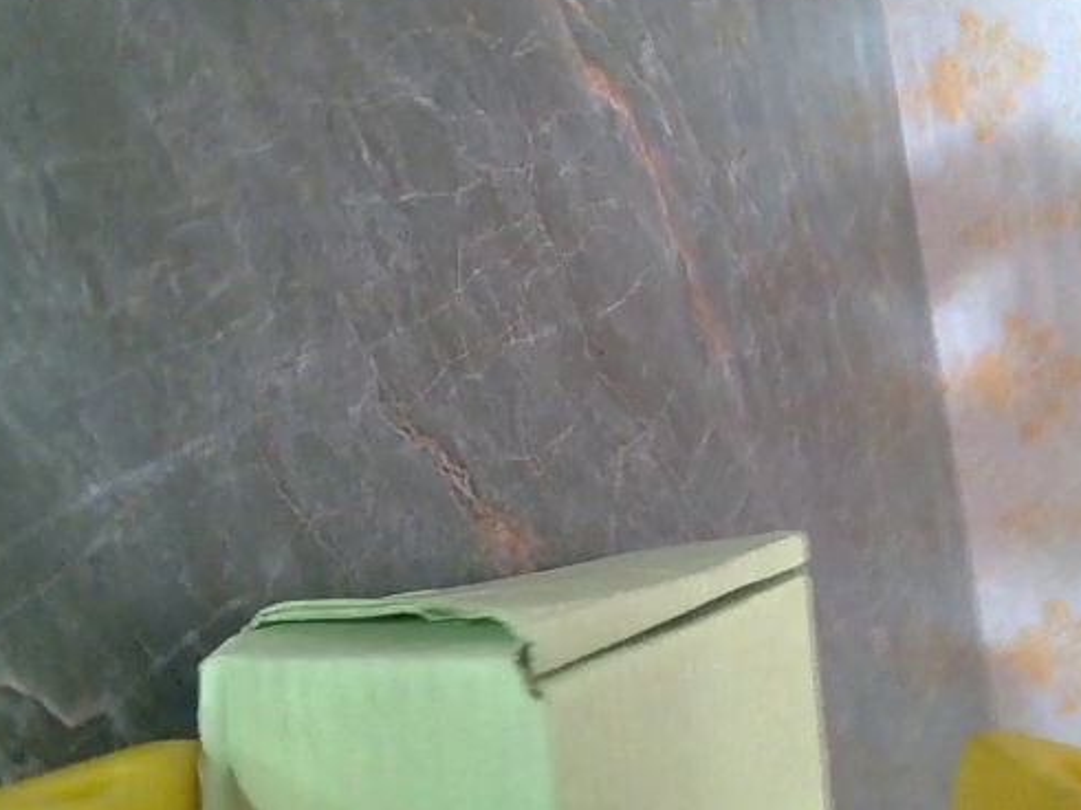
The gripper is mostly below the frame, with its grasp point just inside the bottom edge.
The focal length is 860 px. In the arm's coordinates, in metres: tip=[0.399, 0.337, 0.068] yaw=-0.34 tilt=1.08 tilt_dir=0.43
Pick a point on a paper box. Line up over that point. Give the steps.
Paper box: at (536, 780)
Where the gripper would land: (584, 776)
Gap right in the image ≈ -0.017 m
Gap up in the image ≈ 0.003 m
Image right, in the arm's axes = (cos(yaw), sin(yaw)) = (cos(-0.34), sin(-0.34)) = (0.943, -0.333)
Image up, in the arm's axes = (-sin(yaw), cos(yaw)) = (0.333, 0.943)
Move = gap right * image right + gap up * image up = -0.017 * (0.943, -0.333) + 0.003 * (0.333, 0.943) = (-0.015, 0.008) m
New position = tip + move = (0.399, 0.337) + (-0.015, 0.008) = (0.384, 0.345) m
Length of the move = sqrt((-0.015)^2 + 0.008^2) = 0.017 m
Lined up before the move (within 0.02 m)? 0.017 < 0.02, so yes
